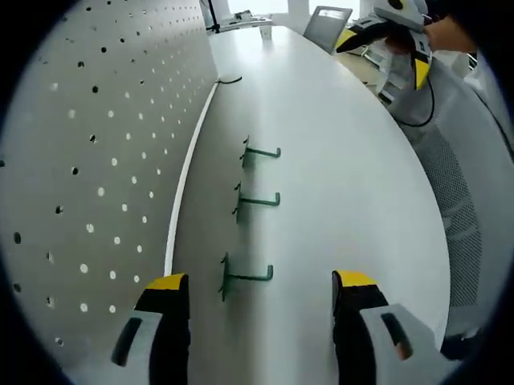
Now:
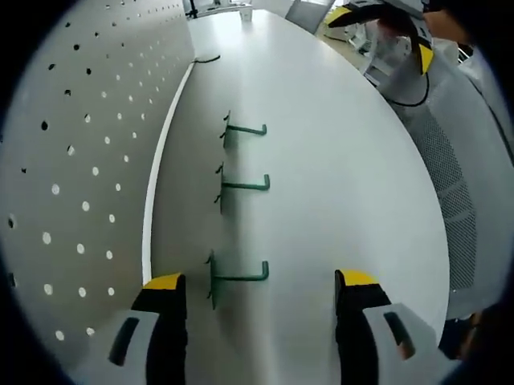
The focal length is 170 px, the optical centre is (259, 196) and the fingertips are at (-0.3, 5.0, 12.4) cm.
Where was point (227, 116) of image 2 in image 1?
[246, 140]
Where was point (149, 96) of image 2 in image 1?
[178, 117]
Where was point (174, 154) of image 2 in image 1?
[199, 171]
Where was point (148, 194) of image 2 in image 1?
[174, 204]
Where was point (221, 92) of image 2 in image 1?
[241, 113]
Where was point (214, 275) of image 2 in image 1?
[227, 273]
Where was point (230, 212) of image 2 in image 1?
[244, 222]
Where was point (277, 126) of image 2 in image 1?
[292, 146]
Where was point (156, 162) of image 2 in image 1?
[182, 178]
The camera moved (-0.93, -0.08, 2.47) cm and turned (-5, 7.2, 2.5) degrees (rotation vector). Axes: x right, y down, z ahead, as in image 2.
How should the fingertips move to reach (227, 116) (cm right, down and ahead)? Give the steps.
In image 1: (246, 140)
Lens distortion: small
With the camera's turn undone = (246, 140) rotated by (5, -7.2, -2.5) degrees = (220, 123)
Parallax in x = 220 − 227 = -7 px, too small to triangulate
Depth by eye ≈ 16.9 cm
Right of the camera ≈ -3.4 cm
Down from the camera ≈ -8.7 cm
Offset = (right, down, depth) − fingertips = (-3.4, -8.7, 16.9) − (-0.3, 5.0, 12.4) = (-3.1, -13.7, 4.5) cm
Between the fingers? no
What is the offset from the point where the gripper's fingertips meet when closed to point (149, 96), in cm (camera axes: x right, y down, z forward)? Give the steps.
In image 1: (178, 117)
Lens distortion: too large to triangulate
Depth by eye ≈ 13.0 cm
Right of the camera ≈ -11.7 cm
Down from the camera ≈ -10.6 cm
Offset = (right, down, depth) − fingertips = (-11.7, -10.6, 13.0) − (-0.3, 5.0, 12.4) = (-11.4, -15.6, 0.6) cm
Between the fingers? no
